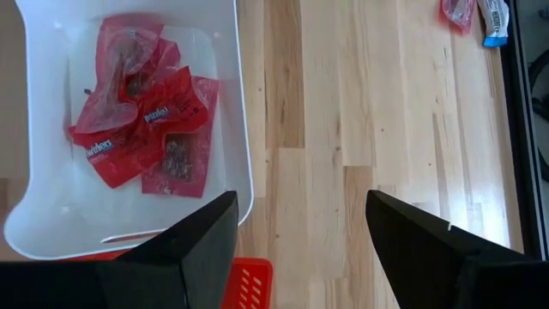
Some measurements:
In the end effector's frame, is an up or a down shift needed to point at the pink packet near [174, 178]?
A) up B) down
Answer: B)
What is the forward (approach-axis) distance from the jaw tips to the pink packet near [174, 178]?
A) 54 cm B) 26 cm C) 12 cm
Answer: C)
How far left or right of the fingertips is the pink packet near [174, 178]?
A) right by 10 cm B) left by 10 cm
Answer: B)
